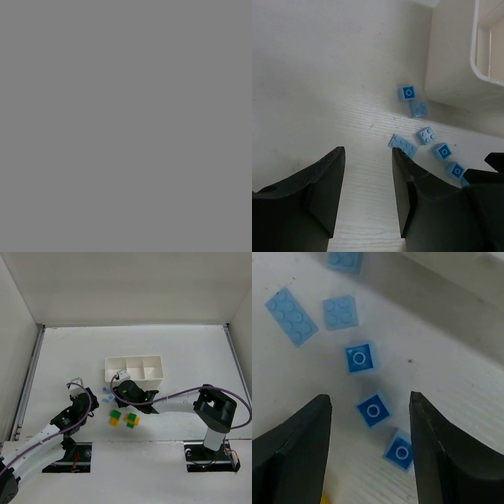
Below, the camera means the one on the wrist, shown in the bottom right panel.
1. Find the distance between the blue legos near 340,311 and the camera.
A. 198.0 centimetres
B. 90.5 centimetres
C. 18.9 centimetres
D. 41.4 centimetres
C
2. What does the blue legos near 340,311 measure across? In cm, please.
1.9 centimetres
